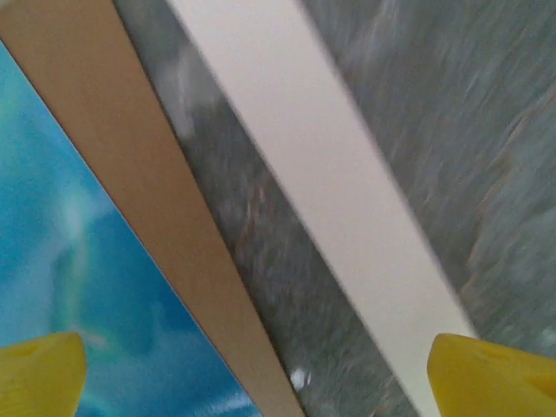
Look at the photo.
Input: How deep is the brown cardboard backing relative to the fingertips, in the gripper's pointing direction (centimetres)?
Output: 2.6
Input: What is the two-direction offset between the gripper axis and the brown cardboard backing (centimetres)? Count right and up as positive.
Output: [-4.5, 7.2]
